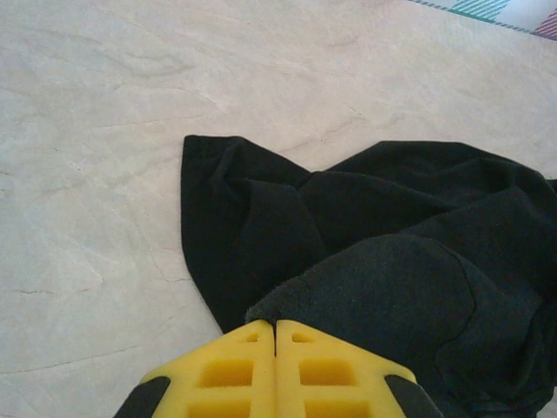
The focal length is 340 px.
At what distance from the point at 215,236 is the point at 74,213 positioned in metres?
0.116

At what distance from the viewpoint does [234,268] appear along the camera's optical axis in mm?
264

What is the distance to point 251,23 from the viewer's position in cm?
42.6

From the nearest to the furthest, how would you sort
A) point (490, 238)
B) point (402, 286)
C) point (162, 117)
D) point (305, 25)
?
point (402, 286)
point (490, 238)
point (162, 117)
point (305, 25)

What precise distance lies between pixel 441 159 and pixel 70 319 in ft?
1.224

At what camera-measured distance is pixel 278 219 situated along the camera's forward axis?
0.262m

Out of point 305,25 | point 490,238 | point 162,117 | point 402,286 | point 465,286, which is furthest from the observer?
point 305,25

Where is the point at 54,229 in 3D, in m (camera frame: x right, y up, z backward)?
(-0.172, -0.015, -0.267)

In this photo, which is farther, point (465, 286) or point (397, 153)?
point (397, 153)

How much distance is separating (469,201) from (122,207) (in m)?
0.314

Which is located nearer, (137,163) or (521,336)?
(521,336)

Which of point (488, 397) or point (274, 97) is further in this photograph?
point (274, 97)

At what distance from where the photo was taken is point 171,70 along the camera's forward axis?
1.192 feet

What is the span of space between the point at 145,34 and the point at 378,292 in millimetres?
365

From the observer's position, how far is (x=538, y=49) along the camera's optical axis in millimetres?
575

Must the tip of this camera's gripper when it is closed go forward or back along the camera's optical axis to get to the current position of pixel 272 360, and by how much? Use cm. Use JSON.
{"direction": "back", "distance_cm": 2.4}

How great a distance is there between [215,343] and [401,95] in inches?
17.32

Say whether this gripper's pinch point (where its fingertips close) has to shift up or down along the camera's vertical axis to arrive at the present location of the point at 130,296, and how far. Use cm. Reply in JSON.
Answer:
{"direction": "down", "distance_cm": 3.1}

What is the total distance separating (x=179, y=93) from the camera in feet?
1.158

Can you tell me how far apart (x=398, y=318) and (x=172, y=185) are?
21.3cm

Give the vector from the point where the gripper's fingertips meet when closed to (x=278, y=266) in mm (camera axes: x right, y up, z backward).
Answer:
(3, -6, -158)

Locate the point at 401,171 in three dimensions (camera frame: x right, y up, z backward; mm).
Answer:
(132, 39, -352)

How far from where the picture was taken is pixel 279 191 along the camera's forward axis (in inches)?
10.77

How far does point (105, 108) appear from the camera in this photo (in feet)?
1.064

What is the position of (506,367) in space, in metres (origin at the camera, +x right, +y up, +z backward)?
(0.172, -0.116, -0.248)

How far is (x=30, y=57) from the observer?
1.079 ft

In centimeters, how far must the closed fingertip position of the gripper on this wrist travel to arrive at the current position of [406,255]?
14.4
